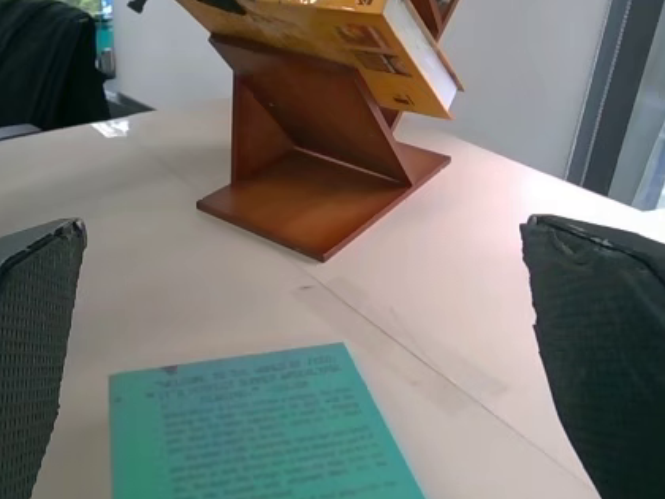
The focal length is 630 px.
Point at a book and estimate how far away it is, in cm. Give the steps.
Location: (262, 452)
Opposite edges: (111, 449), (398, 449)
Apparent span = 398 − 111 = 287 px
True span ≈ 16.2 cm
Depth = focal length × true span / apparent span = 630 × 16.2 / 287 = 35.6 cm
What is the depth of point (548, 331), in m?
0.093
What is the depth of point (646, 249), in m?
0.077
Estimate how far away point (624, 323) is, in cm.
7.4
